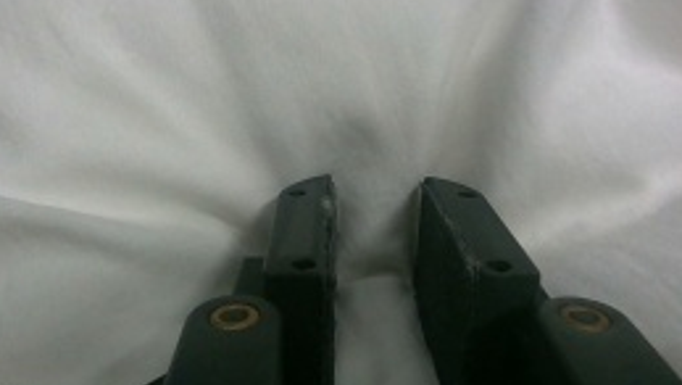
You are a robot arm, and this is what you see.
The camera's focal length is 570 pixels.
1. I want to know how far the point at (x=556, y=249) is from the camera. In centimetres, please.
Approximately 12.2 centimetres.
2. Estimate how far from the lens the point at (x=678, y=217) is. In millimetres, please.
Approximately 123 millimetres.
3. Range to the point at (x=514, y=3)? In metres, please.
Approximately 0.128 metres.
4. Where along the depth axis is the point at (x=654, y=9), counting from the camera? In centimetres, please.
Approximately 13.6 centimetres.
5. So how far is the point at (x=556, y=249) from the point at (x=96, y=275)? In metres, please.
Approximately 0.095 metres.
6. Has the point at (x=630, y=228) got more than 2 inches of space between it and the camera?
Yes.
